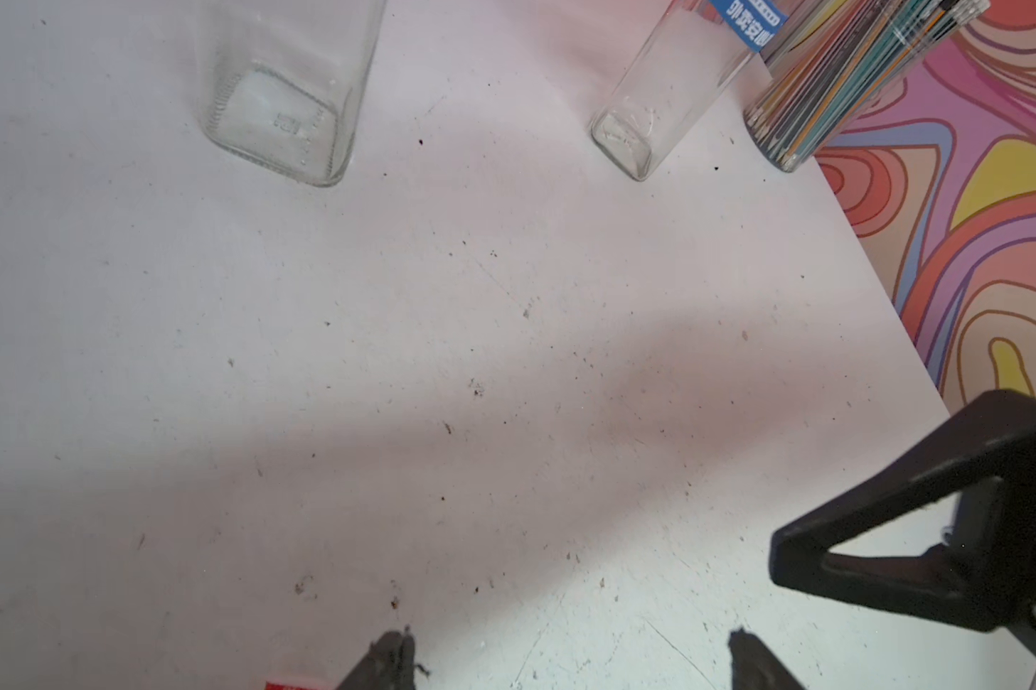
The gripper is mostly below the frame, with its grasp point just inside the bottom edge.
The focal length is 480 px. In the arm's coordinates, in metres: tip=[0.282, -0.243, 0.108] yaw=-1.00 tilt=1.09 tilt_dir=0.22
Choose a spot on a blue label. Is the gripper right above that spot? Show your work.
Blue label: pixel (740, 6)
Where the gripper would land: (416, 665)
Offset right in the picture ≈ 0.092 m
Offset up in the picture ≈ 0.291 m
Picture right, in the arm's axes = (cos(yaw), sin(yaw)) = (cos(-1.00), sin(-1.00)) = (0.540, -0.841)
Picture up, in the arm's axes = (-sin(yaw), cos(yaw)) = (0.841, 0.540)
Move = offset right × picture right + offset up × picture up = 0.092 × (0.540, -0.841) + 0.291 × (0.841, 0.540) = (0.294, 0.080) m
Target = tip + move = (0.282, -0.243) + (0.294, 0.080) = (0.576, -0.163) m
Length of the move = √(0.294² + 0.080²) = 0.305 m
Lined up (within 0.02 m)? 0.305 ≥ 0.02, so no
